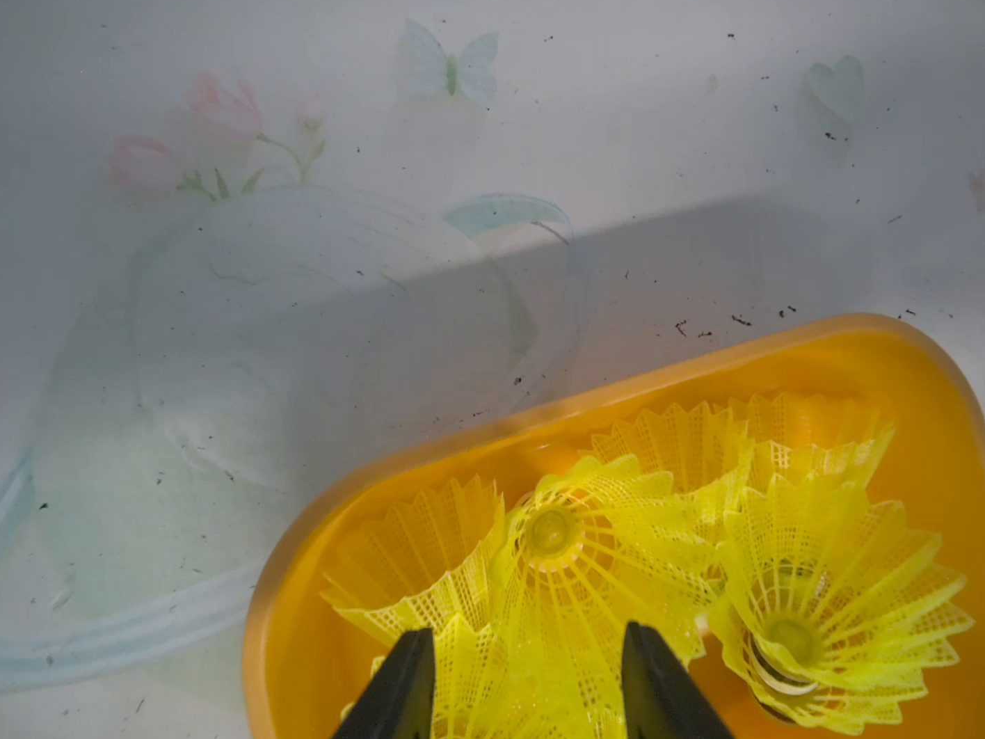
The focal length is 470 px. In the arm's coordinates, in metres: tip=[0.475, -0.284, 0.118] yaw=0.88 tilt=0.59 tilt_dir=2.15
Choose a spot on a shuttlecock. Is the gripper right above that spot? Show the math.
Shuttlecock: pixel (526, 686)
Where the gripper would land: (496, 560)
Error right in the picture ≈ 0.009 m
Error up in the picture ≈ -0.034 m
Picture right, in the arm's axes = (cos(yaw), sin(yaw)) = (cos(0.88), sin(0.88)) = (0.637, 0.771)
Picture up, in the arm's axes = (-sin(yaw), cos(yaw)) = (-0.771, 0.637)
Move = error right * picture right + error up * picture up = 0.009 * (0.637, 0.771) + (-0.034) * (-0.771, 0.637) = (0.032, -0.015) m
New position = tip + move = (0.475, -0.284) + (0.032, -0.015) = (0.507, -0.299) m
Distance to move = sqrt(0.032^2 + (-0.015)^2) = 0.035 m
Lined up (within 0.02 m)? 0.035 >= 0.02, so no
